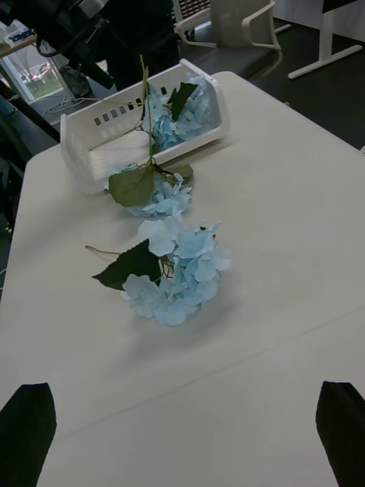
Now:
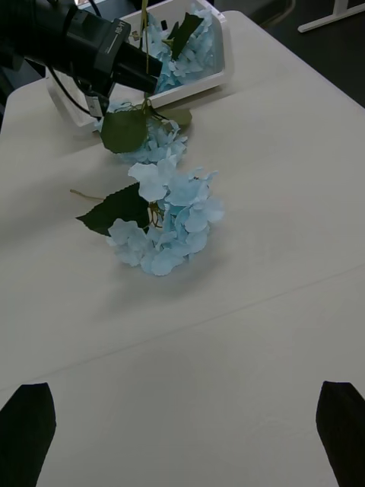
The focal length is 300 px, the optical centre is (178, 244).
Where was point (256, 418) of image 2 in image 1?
[282, 472]
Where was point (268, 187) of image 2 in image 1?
[272, 231]
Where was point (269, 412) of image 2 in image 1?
[295, 465]
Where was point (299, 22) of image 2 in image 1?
[289, 69]
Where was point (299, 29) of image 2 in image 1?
[290, 76]
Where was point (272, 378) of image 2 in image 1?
[295, 427]
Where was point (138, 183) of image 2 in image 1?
[147, 240]
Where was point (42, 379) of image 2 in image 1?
[63, 439]
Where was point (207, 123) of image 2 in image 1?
[210, 174]
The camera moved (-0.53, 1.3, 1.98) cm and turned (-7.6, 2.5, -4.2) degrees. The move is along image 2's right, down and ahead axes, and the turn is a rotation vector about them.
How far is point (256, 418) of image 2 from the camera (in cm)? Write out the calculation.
Match in image 1: (282, 472)
Lens distortion: too large to triangulate
Estimated depth ≈ 29.3 cm
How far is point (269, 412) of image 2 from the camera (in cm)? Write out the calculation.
Match in image 1: (295, 465)
Lens distortion: small
With the camera's turn undone = (295, 465) rotated by (7.6, -2.5, 4.2) degrees = (258, 413)
Parallax in x = 258 - 269 = -11 px
Pixels from centre = 258 - 178 = 80 px
Depth = (focal length * move right - pixels from centre * move ahead) / parallax = (300 * (-0.53) - 80 * 1.98) / (-11) = (-159 - 158.4) / (-11) = -317.4 / (-11) = 28.9 cm
